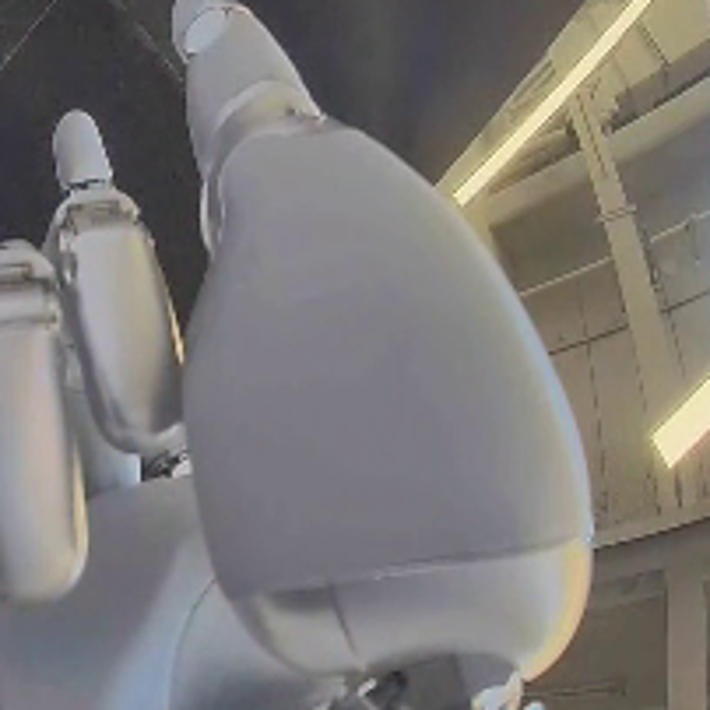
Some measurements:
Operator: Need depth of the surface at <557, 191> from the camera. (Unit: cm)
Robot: 300.0
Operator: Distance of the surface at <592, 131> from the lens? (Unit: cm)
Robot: 263.8
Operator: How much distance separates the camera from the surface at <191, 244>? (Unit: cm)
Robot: 79.9
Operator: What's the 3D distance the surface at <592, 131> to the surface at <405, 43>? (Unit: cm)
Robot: 217.5
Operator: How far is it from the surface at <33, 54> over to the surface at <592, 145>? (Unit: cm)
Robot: 288.8
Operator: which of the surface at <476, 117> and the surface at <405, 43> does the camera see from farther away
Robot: surface at <476, 117>
